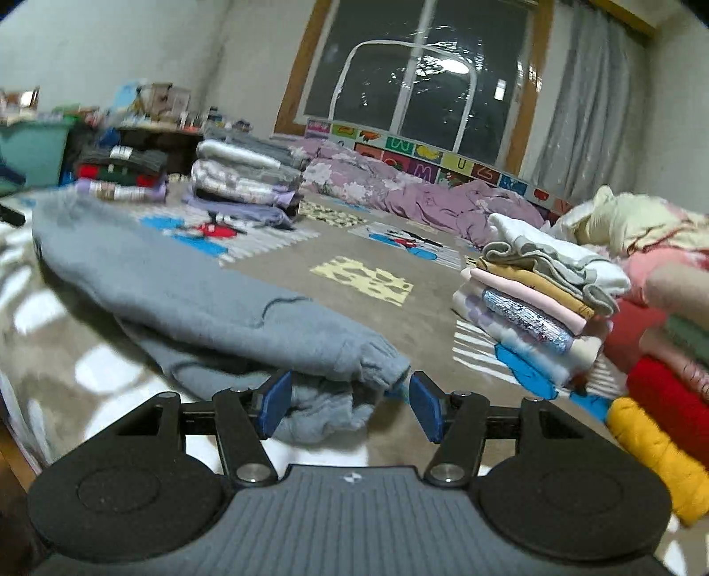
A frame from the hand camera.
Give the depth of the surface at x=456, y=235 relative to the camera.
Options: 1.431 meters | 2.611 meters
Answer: 1.431 meters
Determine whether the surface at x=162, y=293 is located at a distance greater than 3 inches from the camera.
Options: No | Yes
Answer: Yes
